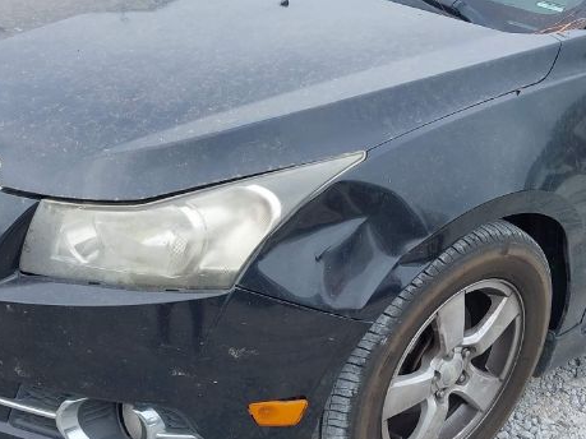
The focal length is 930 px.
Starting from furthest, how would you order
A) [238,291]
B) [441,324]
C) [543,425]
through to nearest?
[543,425], [441,324], [238,291]

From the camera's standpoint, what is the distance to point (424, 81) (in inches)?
84.6

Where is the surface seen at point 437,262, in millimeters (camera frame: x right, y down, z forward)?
(321, 96, 2114)

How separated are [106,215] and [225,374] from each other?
0.42 metres

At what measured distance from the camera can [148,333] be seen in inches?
74.3

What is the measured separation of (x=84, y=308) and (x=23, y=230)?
0.21 metres

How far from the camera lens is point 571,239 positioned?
2.47 meters

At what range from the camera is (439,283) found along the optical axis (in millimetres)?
2129

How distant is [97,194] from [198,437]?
0.58m

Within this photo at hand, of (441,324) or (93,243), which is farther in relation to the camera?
(441,324)

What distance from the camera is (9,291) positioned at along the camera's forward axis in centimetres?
192

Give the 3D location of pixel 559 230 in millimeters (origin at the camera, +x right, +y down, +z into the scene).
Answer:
(680, 28, 2442)

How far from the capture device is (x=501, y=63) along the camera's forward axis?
2.26m

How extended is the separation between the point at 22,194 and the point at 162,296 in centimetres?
37

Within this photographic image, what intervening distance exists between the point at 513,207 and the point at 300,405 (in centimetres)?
69

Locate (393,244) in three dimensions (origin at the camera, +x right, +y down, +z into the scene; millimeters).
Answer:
(214, 53, 2011)

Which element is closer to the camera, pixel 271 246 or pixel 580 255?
pixel 271 246

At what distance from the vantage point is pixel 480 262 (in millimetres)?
2207

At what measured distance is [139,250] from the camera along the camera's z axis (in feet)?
6.18

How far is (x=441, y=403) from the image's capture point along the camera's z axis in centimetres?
237

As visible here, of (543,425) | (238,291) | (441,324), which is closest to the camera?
(238,291)

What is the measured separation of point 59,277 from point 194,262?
292mm

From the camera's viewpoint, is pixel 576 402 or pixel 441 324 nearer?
pixel 441 324
